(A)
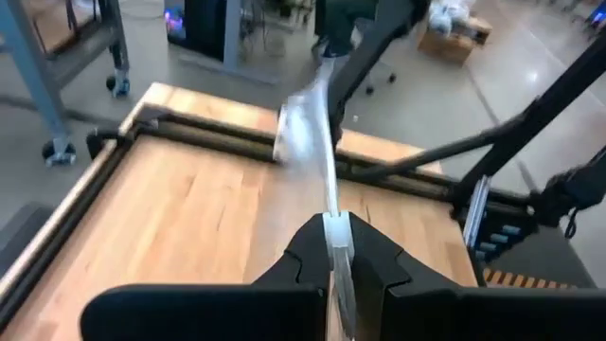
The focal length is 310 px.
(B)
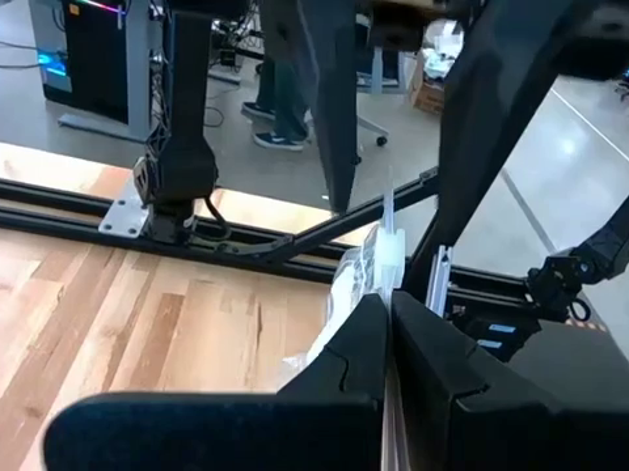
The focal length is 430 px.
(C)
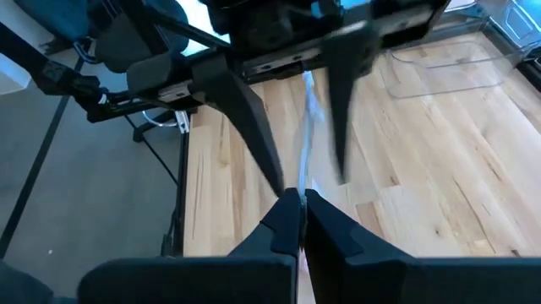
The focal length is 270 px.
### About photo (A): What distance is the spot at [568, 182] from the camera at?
The distance between the lens and the spot at [568, 182] is 0.69 meters.

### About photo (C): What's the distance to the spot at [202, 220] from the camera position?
The spot at [202, 220] has a depth from the camera of 0.52 meters.

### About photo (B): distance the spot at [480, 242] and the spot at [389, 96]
Measured point to point, the spot at [480, 242] and the spot at [389, 96] are 1.77 meters apart.

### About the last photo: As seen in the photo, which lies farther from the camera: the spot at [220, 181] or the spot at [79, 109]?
As for the spot at [220, 181] and the spot at [79, 109], the farther away is the spot at [79, 109].

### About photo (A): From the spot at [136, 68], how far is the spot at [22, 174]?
The estimated distance from the spot at [22, 174] to the spot at [136, 68] is 0.95 meters.

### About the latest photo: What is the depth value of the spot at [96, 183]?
The camera depth at the spot at [96, 183] is 1.61 meters.

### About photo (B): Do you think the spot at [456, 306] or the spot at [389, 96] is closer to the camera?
Between the spot at [456, 306] and the spot at [389, 96], the lens is nearest to the spot at [456, 306].

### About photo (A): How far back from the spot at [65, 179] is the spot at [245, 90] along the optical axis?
The distance from the camera to the spot at [245, 90] exceeds that to the spot at [65, 179] by 0.75 meters.

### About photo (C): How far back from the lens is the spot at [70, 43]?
By my estimate, the spot at [70, 43] is 1.13 meters from the camera.

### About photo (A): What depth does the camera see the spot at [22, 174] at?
The image puts the spot at [22, 174] at a depth of 1.33 meters.

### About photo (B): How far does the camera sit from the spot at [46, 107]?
The estimated depth of the spot at [46, 107] from the camera is 2.15 meters.

